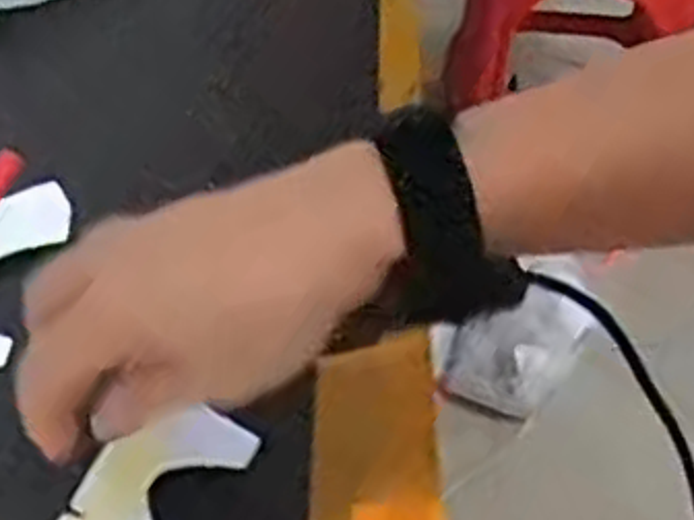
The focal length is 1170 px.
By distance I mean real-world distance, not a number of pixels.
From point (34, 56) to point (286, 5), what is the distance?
155 millimetres

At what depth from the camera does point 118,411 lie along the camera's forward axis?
369 millimetres

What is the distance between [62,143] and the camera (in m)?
0.69

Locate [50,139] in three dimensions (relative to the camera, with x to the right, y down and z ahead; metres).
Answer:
(-0.175, -0.072, 0.684)

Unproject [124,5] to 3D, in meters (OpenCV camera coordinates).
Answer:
(-0.132, -0.151, 0.679)

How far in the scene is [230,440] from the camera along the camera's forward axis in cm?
44.2

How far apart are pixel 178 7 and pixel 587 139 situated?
417mm

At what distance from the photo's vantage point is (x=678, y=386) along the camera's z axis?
1.41 m

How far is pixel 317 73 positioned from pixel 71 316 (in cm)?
38.5

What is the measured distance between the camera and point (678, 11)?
155.1cm

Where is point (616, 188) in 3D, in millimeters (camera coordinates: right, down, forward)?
(80, -21, 346)

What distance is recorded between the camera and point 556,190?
1.151ft

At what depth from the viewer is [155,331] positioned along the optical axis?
349mm

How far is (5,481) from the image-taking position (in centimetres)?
43.6

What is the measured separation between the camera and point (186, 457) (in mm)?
435
